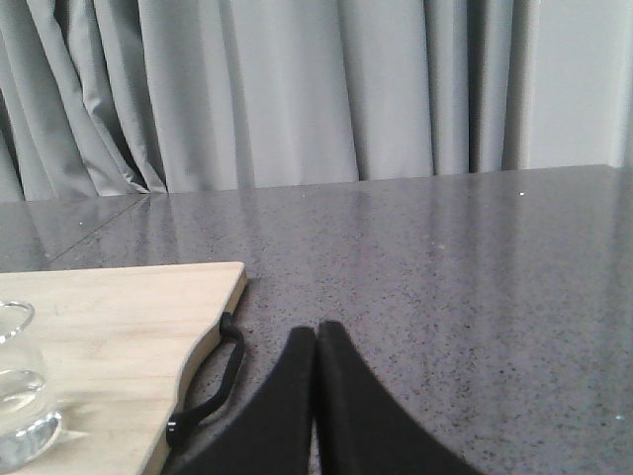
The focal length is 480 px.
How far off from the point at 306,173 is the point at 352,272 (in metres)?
0.34

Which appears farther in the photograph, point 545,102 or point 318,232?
point 545,102

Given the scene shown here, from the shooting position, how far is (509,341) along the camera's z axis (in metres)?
0.30

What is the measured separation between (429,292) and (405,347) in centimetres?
8.1

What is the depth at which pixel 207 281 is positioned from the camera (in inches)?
15.07

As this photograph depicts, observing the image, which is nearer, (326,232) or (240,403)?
(240,403)

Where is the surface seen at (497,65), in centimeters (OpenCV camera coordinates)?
(24.2, -22.0, 66.5)

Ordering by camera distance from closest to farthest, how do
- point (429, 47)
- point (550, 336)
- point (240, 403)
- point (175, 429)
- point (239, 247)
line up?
point (175, 429)
point (240, 403)
point (550, 336)
point (239, 247)
point (429, 47)

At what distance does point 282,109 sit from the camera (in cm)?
70.9

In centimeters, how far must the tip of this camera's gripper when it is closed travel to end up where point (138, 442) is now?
14.7

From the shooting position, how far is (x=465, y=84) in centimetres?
67.9

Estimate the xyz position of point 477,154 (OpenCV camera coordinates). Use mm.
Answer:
(232, -107, 720)

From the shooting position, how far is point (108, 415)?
24.0 centimetres

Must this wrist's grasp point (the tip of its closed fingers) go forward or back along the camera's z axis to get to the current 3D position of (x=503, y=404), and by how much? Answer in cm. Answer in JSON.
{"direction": "forward", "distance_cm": 13.5}

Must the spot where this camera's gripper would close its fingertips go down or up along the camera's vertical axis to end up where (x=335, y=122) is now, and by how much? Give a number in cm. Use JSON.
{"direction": "up", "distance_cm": 18.5}

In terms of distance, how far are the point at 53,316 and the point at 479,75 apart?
59.6 centimetres

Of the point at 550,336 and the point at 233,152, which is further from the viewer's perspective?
the point at 233,152

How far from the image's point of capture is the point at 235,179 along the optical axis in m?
0.76

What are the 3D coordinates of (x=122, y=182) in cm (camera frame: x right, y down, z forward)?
(-30.4, -6.9, 74.6)

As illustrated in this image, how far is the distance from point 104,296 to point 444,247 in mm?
298

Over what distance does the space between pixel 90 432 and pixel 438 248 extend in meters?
0.33

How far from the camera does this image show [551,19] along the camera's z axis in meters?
0.64

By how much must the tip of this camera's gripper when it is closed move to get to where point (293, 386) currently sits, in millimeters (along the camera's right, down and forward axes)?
(-6, -4, -32)

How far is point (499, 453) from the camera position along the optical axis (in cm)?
22.2

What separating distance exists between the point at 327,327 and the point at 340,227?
0.43m

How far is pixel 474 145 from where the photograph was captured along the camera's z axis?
720mm

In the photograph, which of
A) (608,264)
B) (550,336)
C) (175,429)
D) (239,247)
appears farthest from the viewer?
(239,247)
